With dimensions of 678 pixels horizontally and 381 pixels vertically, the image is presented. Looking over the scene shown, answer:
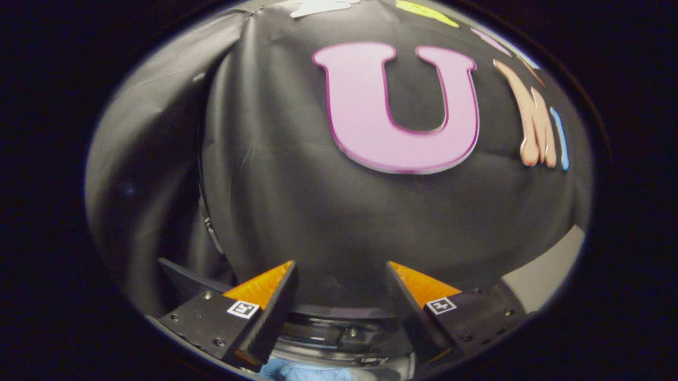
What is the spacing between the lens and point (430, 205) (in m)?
0.28

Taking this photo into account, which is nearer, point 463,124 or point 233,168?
point 463,124

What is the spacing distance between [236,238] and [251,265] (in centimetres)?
8.0

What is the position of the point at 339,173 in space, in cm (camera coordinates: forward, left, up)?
(27.9, 0.6, 4.4)

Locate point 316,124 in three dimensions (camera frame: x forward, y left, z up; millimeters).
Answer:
(254, 42, 135)

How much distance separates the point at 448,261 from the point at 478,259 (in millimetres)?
89

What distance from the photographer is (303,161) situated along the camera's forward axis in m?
0.28

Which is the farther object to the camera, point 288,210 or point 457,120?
point 288,210

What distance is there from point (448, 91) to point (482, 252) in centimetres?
38.0

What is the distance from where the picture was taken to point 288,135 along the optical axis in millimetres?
265

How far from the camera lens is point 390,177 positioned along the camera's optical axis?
271 mm

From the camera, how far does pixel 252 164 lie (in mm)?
282

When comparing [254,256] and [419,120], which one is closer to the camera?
[419,120]

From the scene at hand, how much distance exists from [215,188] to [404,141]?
36.8 cm

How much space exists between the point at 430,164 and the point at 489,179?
0.14m

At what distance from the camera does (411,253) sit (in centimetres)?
29.7

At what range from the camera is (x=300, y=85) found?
22.7 cm

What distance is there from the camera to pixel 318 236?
1.027 ft

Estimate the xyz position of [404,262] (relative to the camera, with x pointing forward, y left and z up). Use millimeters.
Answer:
(300, -120, -145)

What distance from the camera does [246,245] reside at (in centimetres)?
32.2

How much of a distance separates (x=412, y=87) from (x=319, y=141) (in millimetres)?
189
